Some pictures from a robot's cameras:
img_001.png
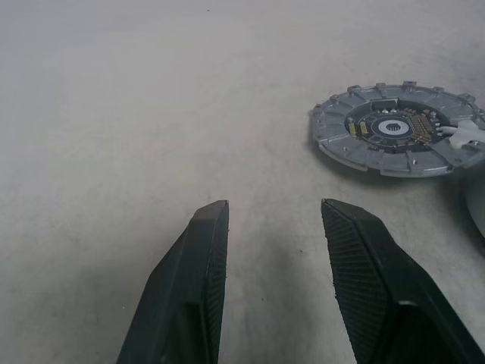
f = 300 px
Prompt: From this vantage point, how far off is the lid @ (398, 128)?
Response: 146 millimeters

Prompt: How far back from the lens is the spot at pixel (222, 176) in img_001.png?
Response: 143 millimeters

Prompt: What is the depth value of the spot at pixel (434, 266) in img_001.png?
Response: 108 millimeters

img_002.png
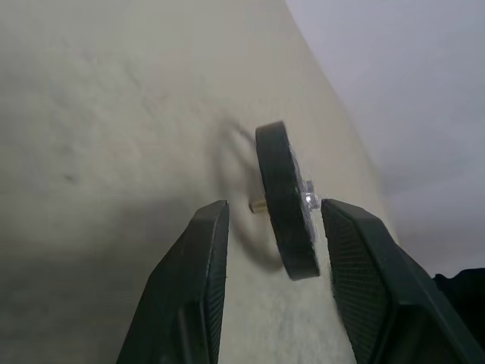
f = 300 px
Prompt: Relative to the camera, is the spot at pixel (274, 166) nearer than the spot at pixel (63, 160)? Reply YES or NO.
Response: NO

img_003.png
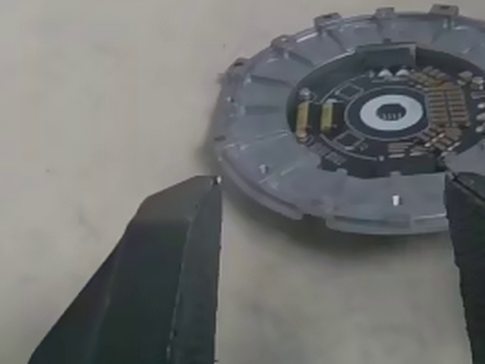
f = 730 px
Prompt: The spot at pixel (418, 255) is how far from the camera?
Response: 152 millimeters

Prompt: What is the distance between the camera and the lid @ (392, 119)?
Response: 160 millimeters

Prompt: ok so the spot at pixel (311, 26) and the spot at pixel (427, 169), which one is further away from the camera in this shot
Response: The spot at pixel (311, 26)

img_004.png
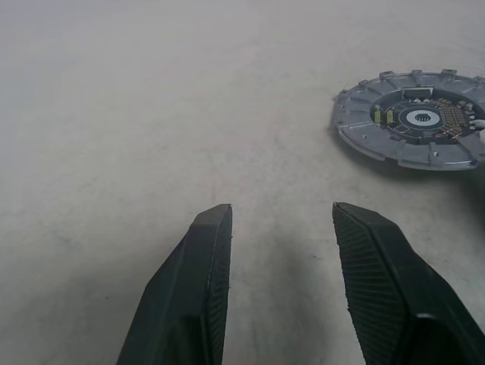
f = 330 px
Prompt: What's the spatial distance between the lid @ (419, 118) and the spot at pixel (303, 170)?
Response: 61 millimeters

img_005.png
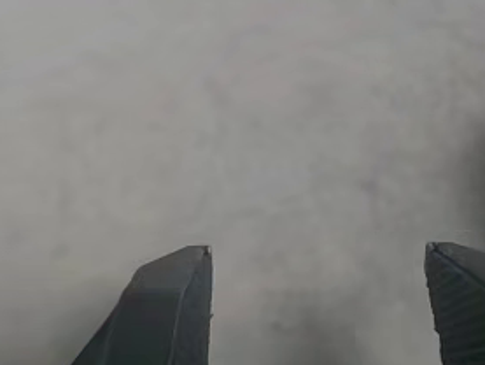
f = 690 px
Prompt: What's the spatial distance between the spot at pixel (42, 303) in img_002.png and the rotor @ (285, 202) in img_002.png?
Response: 89 millimeters

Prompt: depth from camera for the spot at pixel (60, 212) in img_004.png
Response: 132 millimeters

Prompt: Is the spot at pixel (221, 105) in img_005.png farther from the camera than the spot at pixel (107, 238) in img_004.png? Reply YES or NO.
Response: YES

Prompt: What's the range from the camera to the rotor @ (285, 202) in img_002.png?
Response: 125 millimeters

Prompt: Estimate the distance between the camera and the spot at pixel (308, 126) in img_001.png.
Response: 171 millimeters

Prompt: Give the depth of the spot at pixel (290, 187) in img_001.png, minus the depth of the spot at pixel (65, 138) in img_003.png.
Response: -34 millimeters

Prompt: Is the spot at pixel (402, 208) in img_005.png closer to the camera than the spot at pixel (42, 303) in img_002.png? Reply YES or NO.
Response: NO

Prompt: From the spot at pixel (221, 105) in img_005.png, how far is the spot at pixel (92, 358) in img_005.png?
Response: 102 millimeters

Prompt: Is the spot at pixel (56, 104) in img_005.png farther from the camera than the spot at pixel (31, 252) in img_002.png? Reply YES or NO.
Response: YES

